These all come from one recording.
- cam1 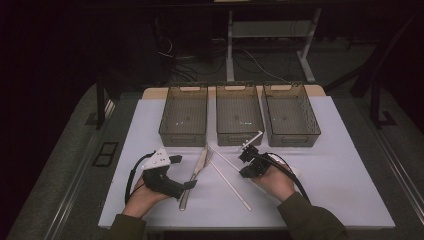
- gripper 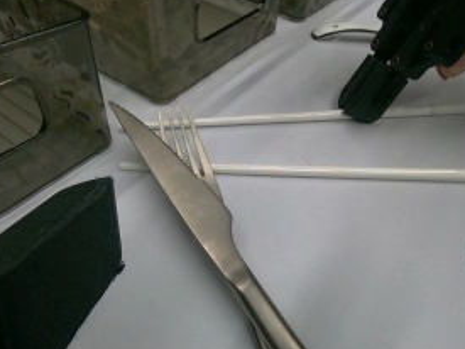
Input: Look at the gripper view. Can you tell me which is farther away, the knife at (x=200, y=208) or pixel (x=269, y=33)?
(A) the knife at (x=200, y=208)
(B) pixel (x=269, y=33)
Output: B
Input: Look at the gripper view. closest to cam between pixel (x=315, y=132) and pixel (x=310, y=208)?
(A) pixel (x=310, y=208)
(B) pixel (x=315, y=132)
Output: A
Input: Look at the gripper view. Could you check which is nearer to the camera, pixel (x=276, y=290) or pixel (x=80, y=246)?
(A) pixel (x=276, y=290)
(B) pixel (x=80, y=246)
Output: B
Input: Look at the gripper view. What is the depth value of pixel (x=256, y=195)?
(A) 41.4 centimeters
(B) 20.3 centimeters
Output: B
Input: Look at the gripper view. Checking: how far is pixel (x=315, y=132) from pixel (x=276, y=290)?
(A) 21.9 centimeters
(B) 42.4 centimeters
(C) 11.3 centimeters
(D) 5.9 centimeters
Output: C
